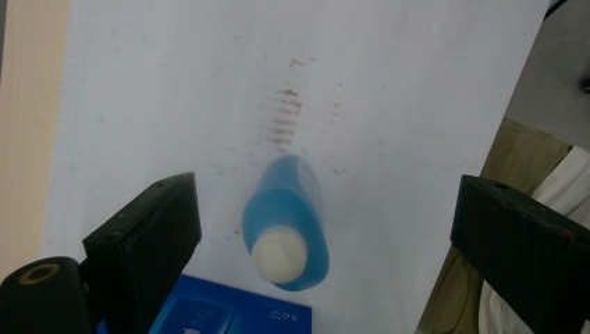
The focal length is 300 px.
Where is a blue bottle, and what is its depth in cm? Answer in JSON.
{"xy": [281, 226], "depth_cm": 18.4}
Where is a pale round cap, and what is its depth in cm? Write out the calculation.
Position in the image: (278, 251)
Edges: (279, 227), (279, 283)
Size in pixels = 283 - 227 = 56 px
Physical size ~ 3.2 cm
Distance = focal length * physical size / size in pixels = 300 * 3.2 / 56 = 17.1 cm
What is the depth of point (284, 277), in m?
0.176
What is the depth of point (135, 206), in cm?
7.6
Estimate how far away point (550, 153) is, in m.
0.434
